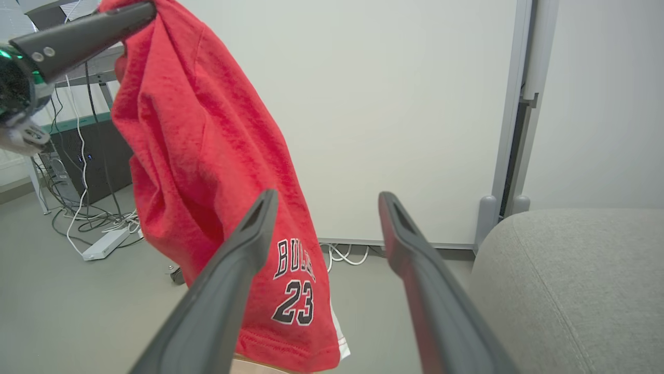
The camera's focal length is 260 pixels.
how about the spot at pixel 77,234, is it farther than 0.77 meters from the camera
Yes.
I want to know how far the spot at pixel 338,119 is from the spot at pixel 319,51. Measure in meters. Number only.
0.170
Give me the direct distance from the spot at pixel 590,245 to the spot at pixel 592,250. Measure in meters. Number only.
0.011
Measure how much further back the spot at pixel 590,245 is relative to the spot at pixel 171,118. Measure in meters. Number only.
0.162
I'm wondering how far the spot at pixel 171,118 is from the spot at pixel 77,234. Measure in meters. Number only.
1.625
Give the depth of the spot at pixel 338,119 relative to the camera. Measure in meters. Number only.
0.676
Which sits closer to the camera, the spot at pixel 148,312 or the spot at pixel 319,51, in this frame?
spot at pixel 319,51
